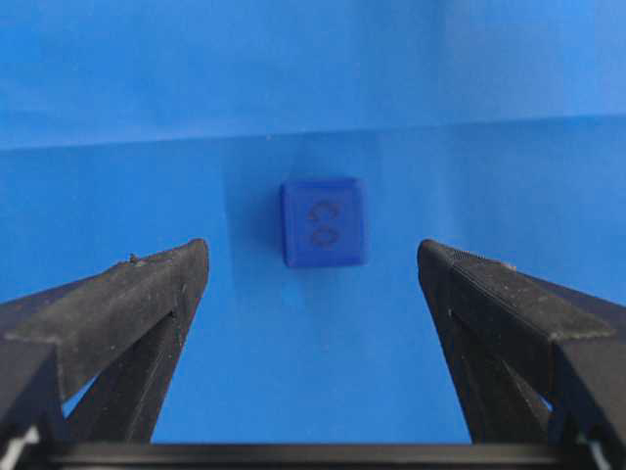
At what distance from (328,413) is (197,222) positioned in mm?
123

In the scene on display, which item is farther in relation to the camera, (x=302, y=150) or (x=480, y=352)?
(x=302, y=150)

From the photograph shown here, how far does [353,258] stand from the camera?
28.7cm

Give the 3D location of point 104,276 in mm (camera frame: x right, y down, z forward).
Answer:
(-40, 9, 127)

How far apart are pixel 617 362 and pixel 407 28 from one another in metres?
0.261

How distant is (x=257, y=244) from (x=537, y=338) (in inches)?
9.40

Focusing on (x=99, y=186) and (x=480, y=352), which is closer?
(x=480, y=352)

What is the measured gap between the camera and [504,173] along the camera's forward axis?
12.90 inches

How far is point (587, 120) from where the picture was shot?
12.83 inches

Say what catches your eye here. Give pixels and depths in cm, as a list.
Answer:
- blue block [325,222]: 28.5 cm
- table [148,78]: 31.9 cm

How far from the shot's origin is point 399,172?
32.6cm

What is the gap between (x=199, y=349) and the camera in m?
0.330

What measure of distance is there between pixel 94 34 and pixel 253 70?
0.272 feet

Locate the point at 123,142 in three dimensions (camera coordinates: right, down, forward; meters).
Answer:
(-0.092, -0.045, 0.321)

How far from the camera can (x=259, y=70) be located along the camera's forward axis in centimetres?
31.9

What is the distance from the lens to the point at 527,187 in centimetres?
32.8

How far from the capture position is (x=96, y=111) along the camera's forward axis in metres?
0.319
